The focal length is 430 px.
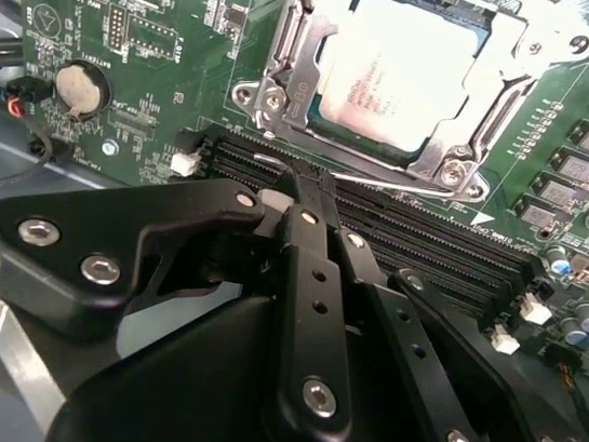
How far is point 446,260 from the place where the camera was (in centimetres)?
18.0

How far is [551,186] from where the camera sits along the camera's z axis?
0.149m

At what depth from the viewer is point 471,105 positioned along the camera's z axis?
0.462ft

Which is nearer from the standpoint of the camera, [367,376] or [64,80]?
[367,376]

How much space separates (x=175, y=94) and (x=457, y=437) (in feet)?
0.489

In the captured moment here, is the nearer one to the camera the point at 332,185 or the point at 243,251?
the point at 243,251

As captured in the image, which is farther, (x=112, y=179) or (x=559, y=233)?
(x=112, y=179)

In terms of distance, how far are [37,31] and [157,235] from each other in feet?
0.449

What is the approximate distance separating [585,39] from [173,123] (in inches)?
5.70

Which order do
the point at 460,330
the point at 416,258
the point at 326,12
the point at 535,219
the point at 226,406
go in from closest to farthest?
the point at 226,406 < the point at 460,330 < the point at 326,12 < the point at 535,219 < the point at 416,258

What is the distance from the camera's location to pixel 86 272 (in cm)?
6.6

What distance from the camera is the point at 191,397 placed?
0.061 m

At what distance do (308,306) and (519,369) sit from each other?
156mm

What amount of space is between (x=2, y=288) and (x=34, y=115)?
0.510ft

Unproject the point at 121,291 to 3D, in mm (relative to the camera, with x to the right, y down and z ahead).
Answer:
(-27, 11, 67)

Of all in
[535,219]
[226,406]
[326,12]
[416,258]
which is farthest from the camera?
[416,258]

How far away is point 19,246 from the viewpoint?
0.064m

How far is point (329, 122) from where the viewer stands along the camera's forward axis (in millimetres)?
154

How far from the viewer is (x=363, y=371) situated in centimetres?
8.3

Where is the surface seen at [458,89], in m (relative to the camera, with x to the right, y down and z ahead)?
(0.053, -0.042, 0.139)

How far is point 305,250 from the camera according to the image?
0.325 ft

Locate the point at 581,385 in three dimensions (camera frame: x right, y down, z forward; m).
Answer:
(0.127, 0.073, 0.196)

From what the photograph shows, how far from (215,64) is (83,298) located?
0.118 metres
